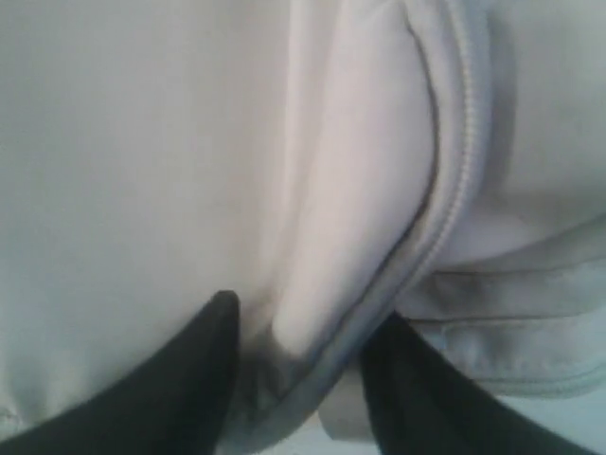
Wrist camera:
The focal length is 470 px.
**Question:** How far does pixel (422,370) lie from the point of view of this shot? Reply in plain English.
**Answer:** By my estimate, pixel (422,370) is 8.4 centimeters from the camera.

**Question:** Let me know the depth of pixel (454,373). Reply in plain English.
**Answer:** In camera coordinates, pixel (454,373) has a depth of 8.4 centimeters.

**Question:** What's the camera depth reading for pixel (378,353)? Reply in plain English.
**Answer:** From the viewpoint of this photo, pixel (378,353) is 10.1 centimeters away.

